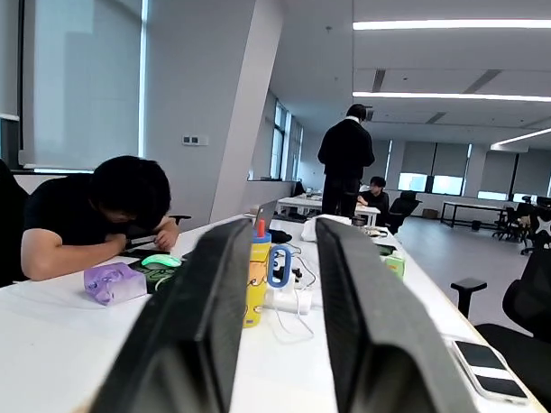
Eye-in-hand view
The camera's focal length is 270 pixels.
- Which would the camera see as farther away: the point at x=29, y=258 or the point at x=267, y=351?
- The point at x=29, y=258.
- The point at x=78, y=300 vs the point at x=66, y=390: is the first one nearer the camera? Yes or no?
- No.
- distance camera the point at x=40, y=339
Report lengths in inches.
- 19.5 inches.
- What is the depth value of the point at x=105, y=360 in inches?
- 18.2 inches.
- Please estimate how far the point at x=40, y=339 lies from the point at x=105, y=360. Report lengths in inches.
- 5.8 inches.
